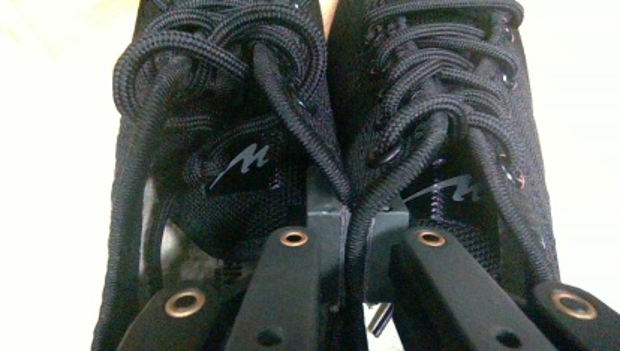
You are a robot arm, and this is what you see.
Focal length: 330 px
The camera's distance to pixel x=605, y=161 comes out to 0.196 m.
From where the picture was taken, pixel x=83, y=26 is about 0.189 m away.
Pixel x=607, y=276 has a depth from the camera of 0.181 m.
The estimated depth of pixel x=595, y=171 from the camera is 0.194 m.
From the lens, pixel x=27, y=210 is about 0.173 m away.
